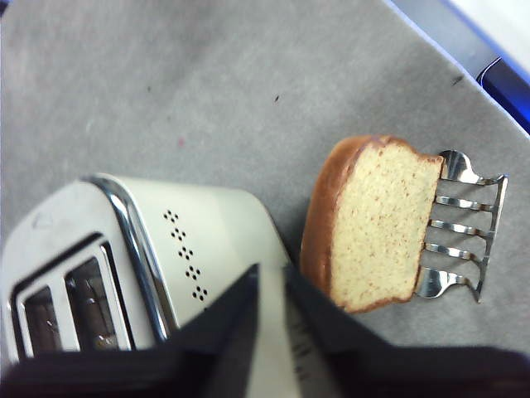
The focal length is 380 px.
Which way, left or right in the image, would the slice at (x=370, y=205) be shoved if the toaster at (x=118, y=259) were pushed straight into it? right
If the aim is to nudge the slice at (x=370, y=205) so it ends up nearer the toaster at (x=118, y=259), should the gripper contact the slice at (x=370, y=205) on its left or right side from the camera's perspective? right
